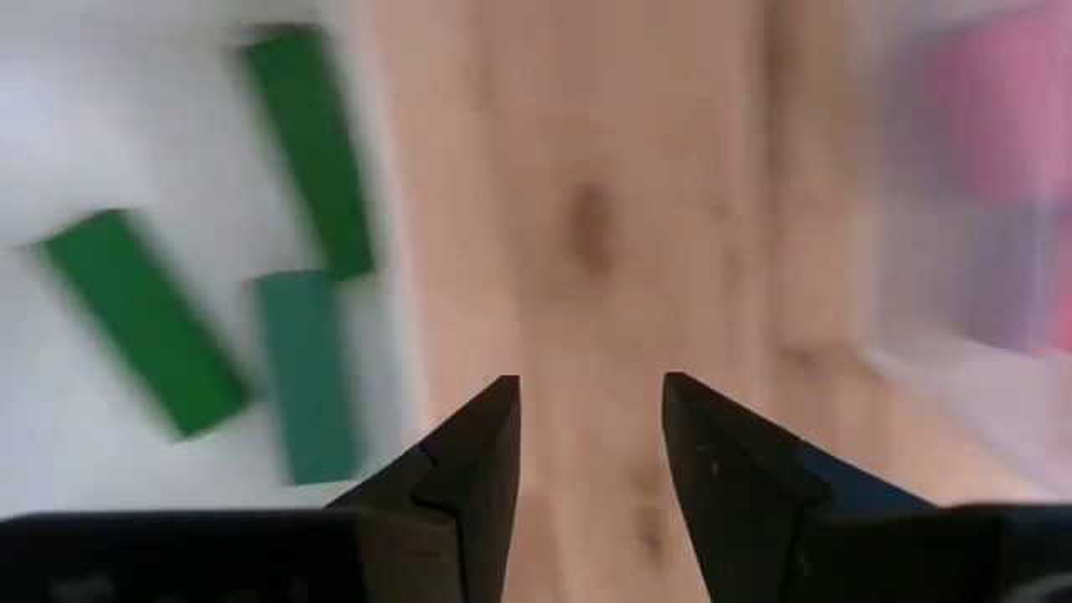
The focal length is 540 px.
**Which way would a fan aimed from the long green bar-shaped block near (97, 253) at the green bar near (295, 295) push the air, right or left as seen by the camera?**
right

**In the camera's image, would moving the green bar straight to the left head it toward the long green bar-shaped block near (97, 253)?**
yes

